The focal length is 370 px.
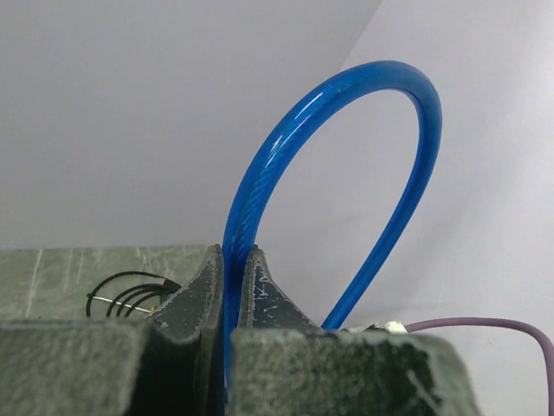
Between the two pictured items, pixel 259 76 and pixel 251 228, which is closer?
pixel 251 228

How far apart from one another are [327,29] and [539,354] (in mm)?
522

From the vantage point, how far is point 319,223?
2.209 ft

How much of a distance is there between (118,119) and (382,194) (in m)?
0.41

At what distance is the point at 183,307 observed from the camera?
8.5cm

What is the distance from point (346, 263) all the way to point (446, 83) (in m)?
0.31

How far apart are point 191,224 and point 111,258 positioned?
0.16 m

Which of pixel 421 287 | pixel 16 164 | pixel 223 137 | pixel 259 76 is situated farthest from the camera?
pixel 223 137

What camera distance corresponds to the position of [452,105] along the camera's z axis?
0.52 m

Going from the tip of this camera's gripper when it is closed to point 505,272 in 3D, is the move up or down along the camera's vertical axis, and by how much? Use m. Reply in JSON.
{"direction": "down", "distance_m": 0.061}

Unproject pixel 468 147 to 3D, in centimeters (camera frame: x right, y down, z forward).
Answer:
(25.2, -7.9, 50.4)

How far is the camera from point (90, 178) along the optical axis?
0.55 metres

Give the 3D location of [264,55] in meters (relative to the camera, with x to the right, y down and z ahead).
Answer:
(-0.019, -0.229, 0.561)

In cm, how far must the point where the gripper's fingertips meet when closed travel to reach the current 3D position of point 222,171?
54.4

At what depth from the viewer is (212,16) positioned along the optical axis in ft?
1.58

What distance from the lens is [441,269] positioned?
523 millimetres

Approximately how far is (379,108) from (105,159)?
1.403ft

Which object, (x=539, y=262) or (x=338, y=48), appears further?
(x=338, y=48)

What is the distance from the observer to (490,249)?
481 mm

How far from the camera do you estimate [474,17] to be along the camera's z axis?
0.51 metres

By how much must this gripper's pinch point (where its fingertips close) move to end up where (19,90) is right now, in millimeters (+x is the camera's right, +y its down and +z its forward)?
(-287, -156, 270)

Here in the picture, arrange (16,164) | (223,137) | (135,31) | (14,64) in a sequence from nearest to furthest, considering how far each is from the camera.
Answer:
(14,64), (135,31), (16,164), (223,137)

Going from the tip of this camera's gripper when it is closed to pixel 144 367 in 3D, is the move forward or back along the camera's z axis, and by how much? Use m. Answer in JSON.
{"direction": "back", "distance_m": 0.115}

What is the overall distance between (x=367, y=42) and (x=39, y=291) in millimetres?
639

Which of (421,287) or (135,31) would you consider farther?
(421,287)

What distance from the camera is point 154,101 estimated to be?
51.9 cm

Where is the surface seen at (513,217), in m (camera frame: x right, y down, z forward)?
(0.286, 0.011, 0.465)
